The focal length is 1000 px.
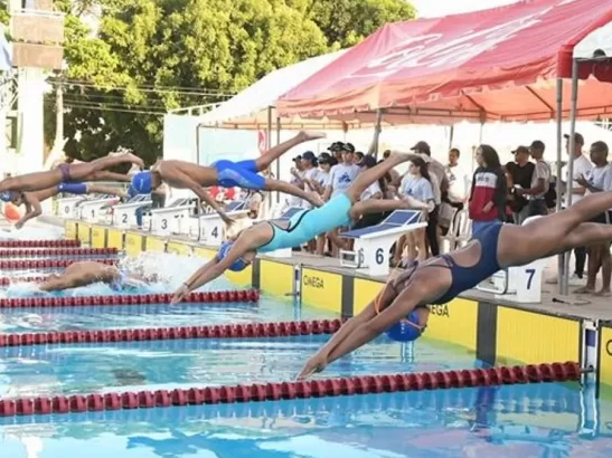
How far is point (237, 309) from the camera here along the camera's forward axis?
1157 cm

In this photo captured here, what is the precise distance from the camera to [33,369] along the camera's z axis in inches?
316

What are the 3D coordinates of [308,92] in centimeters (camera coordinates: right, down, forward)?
(3, -192, 1401)

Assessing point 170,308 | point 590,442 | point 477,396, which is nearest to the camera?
point 590,442

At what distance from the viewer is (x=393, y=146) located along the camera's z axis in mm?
20087

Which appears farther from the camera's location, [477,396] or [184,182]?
[184,182]

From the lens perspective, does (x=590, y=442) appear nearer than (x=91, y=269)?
Yes

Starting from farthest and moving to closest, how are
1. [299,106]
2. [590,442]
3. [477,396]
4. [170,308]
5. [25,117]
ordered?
[25,117] → [299,106] → [170,308] → [477,396] → [590,442]

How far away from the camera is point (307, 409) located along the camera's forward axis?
684 cm

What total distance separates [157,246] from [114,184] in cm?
1383

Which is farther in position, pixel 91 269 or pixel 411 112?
pixel 411 112

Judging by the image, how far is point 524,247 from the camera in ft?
18.6

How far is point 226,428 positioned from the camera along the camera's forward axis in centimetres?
633

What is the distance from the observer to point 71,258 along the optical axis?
17.8 metres

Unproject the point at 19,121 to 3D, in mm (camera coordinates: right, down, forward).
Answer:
(-8820, -3325, 30690)

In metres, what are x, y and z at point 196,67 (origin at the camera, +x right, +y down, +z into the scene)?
(-3.68, -5.43, 33.51)

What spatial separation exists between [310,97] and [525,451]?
834 cm

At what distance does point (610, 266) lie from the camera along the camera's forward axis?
9.01m

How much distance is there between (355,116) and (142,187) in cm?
771

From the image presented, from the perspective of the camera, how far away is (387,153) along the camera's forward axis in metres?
12.0

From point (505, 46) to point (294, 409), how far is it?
4.78 metres

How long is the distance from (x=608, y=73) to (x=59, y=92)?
1108 inches

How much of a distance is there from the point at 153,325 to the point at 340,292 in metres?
2.11
